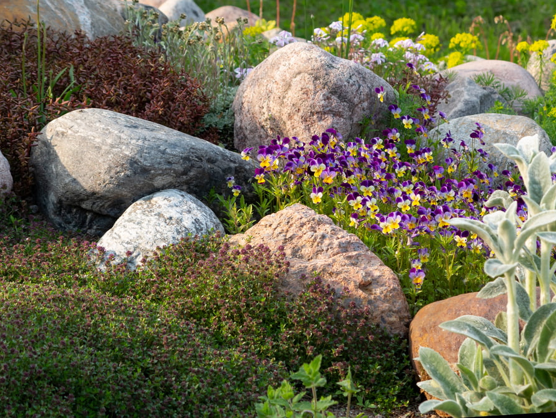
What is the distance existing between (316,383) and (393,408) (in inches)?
56.6

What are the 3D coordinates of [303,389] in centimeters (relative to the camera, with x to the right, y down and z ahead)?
(15, 107, 396)

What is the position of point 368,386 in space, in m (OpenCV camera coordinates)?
(0.54, 1.05, 3.93)

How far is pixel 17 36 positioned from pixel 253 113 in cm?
267

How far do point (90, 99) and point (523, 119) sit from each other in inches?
160

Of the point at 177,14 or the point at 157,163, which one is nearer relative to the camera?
the point at 157,163

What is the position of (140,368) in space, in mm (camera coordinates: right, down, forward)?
(-693, 803, 3359)

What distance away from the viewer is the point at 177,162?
5.27m

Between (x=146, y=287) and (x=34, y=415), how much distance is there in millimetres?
1520

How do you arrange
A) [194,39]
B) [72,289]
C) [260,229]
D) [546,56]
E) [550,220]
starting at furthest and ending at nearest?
[546,56] → [194,39] → [260,229] → [72,289] → [550,220]

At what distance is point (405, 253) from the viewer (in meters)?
4.69

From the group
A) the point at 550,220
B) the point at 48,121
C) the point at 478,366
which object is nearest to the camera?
the point at 550,220

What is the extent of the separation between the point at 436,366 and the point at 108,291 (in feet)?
7.64

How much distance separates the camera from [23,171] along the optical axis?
18.0 ft

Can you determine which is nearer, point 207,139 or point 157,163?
point 157,163

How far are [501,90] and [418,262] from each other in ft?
15.5

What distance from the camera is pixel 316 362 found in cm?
258

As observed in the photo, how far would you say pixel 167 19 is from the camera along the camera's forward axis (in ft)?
31.1

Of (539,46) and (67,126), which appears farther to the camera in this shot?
(539,46)

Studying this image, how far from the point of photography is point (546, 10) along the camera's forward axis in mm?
15336

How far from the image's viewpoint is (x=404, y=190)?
4.89 metres

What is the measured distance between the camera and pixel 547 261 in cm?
273

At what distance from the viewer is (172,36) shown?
27.4 feet
